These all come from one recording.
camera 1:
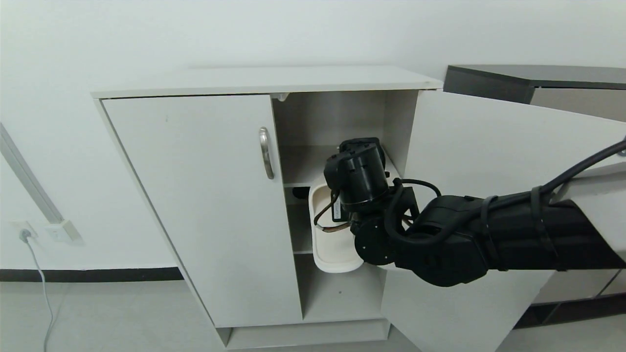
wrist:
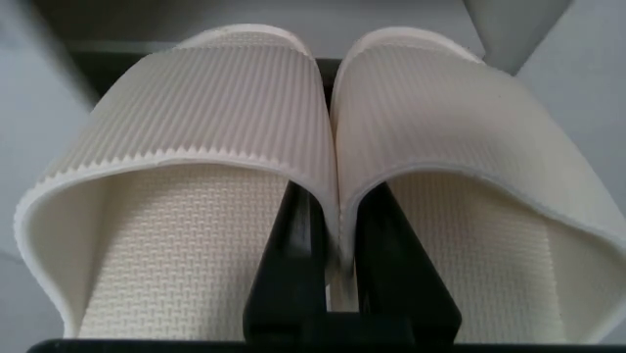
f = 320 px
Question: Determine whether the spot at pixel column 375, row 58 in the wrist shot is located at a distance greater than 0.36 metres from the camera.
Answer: no

